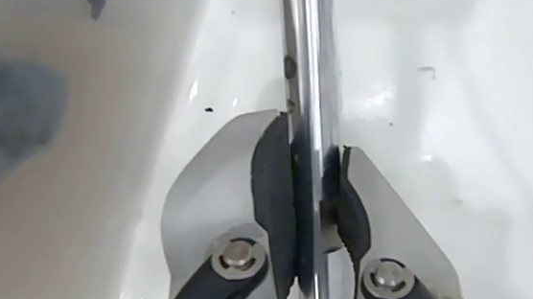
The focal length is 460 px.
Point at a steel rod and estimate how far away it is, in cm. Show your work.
Pixel: (302, 12)
Endpoints: (288, 129), (337, 126)
Size in pixels = sqrt((337 - 288)**2 + (129 - 126)**2) = 49 px
Physical size ~ 1.3 cm
Depth = focal length * physical size / size in pixels = 460 * 1.3 / 49 = 12.2 cm
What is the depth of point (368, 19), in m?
0.11
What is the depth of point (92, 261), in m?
0.14
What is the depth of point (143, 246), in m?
0.13
